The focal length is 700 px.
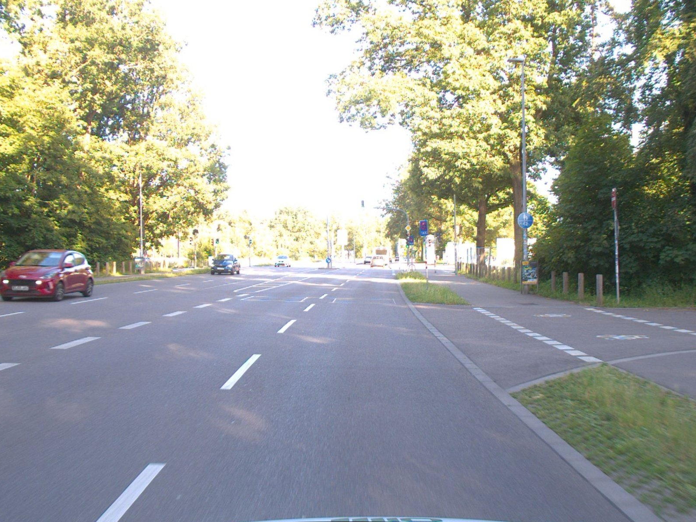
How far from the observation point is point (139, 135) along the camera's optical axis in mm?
59102

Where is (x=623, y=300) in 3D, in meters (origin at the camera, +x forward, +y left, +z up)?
(20.09, -7.89, -1.09)

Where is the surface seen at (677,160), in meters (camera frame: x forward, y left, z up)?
(20.85, -9.79, 2.84)

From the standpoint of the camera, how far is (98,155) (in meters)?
44.8

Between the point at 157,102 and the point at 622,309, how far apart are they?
4613cm

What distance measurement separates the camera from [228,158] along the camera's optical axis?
59420mm

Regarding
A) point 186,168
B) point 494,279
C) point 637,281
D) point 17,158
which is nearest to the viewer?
point 637,281

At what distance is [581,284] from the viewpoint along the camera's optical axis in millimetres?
22427

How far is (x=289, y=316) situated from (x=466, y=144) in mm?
24612

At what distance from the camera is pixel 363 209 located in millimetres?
59918

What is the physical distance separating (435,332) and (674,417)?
27.8 feet

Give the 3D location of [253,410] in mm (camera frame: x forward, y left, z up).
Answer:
(7086, 948, -1436)

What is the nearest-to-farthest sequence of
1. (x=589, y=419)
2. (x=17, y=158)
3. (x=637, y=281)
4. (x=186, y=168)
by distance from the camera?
(x=589, y=419) < (x=637, y=281) < (x=17, y=158) < (x=186, y=168)

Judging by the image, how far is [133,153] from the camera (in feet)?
161

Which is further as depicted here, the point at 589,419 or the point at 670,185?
the point at 670,185

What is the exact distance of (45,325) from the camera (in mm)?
14349

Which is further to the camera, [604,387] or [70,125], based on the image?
[70,125]

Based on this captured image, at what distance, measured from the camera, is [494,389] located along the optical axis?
331 inches

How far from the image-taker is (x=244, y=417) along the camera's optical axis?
264 inches

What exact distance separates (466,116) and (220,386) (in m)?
35.1

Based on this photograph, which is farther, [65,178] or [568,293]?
[65,178]

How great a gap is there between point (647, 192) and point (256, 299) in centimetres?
1464

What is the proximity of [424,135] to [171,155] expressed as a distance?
62.3 feet
